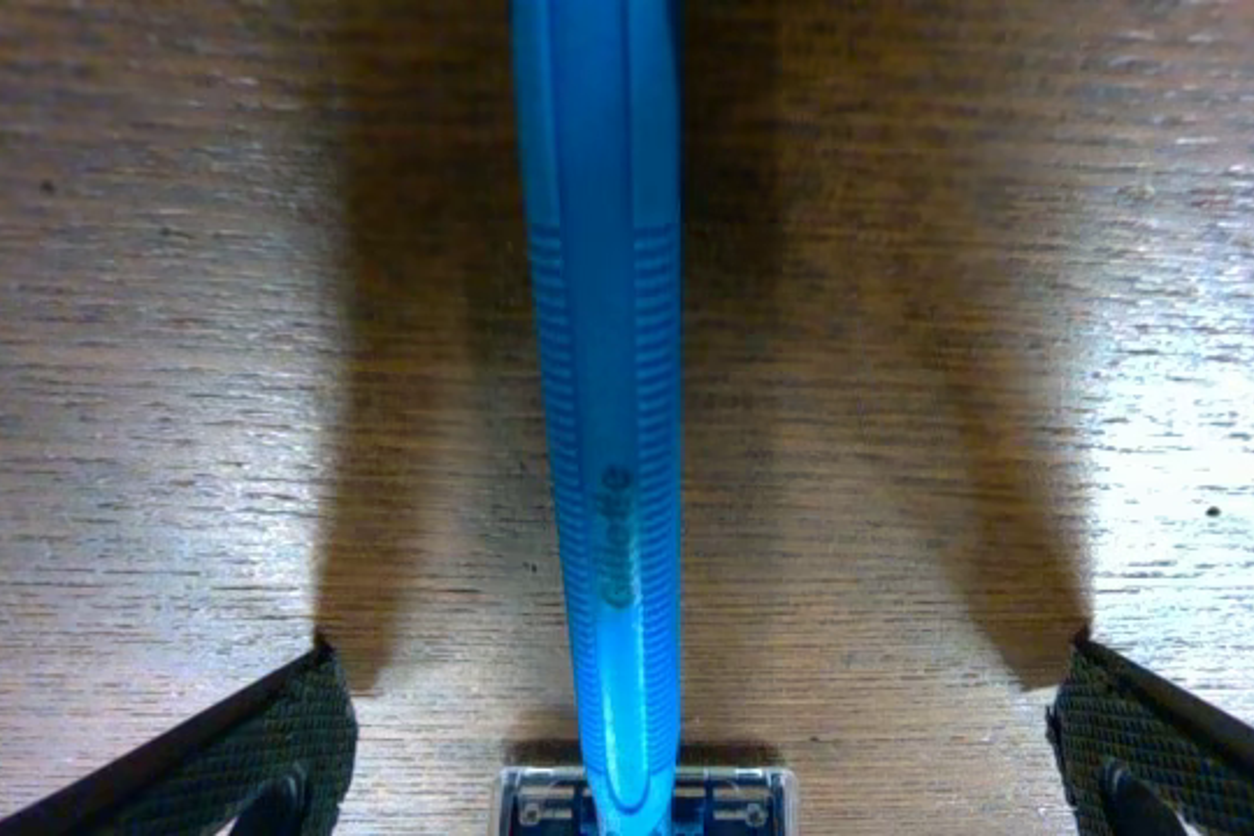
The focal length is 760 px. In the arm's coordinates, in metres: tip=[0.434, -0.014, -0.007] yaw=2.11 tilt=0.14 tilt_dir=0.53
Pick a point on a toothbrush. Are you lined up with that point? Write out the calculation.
Toothbrush: at (593, 45)
Going straight down, the gripper lands at: (701, 670)
Gap right in the image ≈ -0.006 m
Gap up in the image ≈ 0.075 m
Image right, in the arm's axes = (cos(yaw), sin(yaw)) = (cos(2.11), sin(2.11)) = (-0.513, 0.858)
Image up, in the arm's axes = (-sin(yaw), cos(yaw)) = (-0.858, -0.513)
Move = gap right × image right + gap up × image up = -0.006 × (-0.513, 0.858) + 0.075 × (-0.858, -0.513) = (-0.061, -0.044) m
Target = tip + move = (0.434, -0.014) + (-0.061, -0.044) = (0.373, -0.058) m
Length of the move = √((-0.061)² + (-0.044)²) = 0.075 m
Lined up (within 0.02 m)? 0.075 ≥ 0.02, so no
